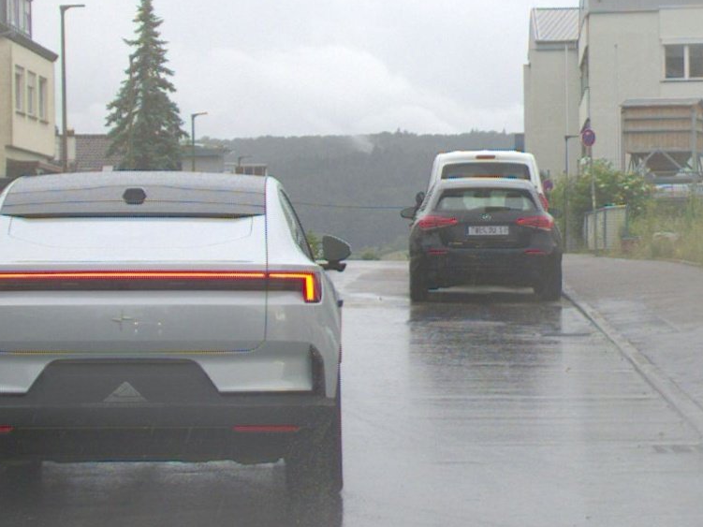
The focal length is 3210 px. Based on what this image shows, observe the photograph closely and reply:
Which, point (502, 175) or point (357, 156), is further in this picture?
point (502, 175)

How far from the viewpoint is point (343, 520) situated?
46.9 ft

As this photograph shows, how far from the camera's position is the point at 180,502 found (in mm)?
14194

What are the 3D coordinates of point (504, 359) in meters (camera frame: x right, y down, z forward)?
(1.76, 1.10, 37.01)

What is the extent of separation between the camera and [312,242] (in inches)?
560

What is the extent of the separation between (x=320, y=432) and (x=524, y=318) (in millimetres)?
22814

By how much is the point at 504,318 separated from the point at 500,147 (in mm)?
6899

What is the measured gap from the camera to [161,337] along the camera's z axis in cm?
1416

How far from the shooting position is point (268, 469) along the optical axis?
14110 mm

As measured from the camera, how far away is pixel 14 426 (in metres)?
14.2

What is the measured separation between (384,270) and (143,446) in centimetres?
132

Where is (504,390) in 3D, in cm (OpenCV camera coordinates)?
(176, 146, 3702)

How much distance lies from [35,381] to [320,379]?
1263mm

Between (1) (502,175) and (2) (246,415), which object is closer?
(2) (246,415)

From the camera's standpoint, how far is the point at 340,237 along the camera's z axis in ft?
47.0

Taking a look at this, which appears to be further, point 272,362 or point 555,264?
point 555,264

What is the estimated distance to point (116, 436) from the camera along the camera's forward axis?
14.1 meters

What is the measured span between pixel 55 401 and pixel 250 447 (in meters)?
0.89

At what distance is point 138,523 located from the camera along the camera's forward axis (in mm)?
14095

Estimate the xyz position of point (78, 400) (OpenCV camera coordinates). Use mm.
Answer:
(-1199, 596, 14127)

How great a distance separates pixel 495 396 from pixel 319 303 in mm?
22754
